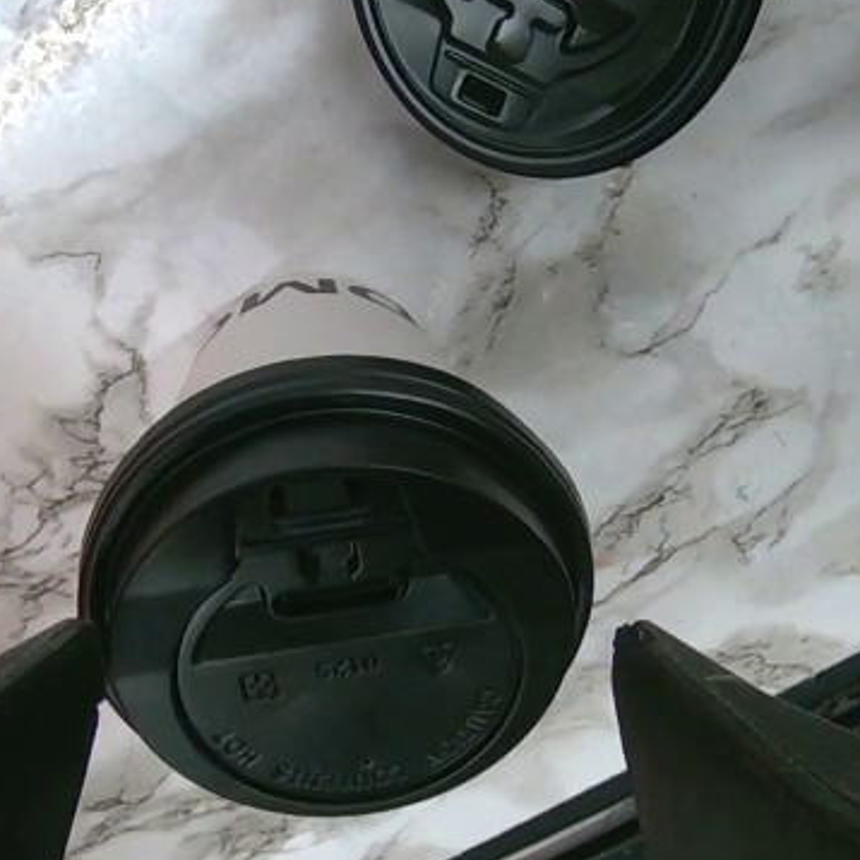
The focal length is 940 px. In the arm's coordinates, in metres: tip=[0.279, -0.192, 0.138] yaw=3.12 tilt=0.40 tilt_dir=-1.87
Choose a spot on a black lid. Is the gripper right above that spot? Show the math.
Black lid: pixel (551, 49)
Spot straight below the gripper: (355, 633)
Offset right in the image ≈ 0.055 m
Offset up in the image ≈ 0.080 m
Image right, in the arm's axes = (cos(yaw), sin(yaw)) = (cos(3.12), sin(3.12)) = (-1.000, 0.022)
Image up, in the arm's axes = (-sin(yaw), cos(yaw)) = (-0.022, -1.000)
Move = offset right · image right + offset up · image up = 0.055 · (-1.000, 0.022) + 0.080 · (-0.022, -1.000) = (-0.057, -0.079) m
Goal = tip + move = (0.279, -0.192) + (-0.057, -0.079) = (0.222, -0.271) m
Length of the move = √((-0.057)² + (-0.079)²) = 0.097 m
Lined up (within 0.02 m)? 0.097 ≥ 0.02, so no
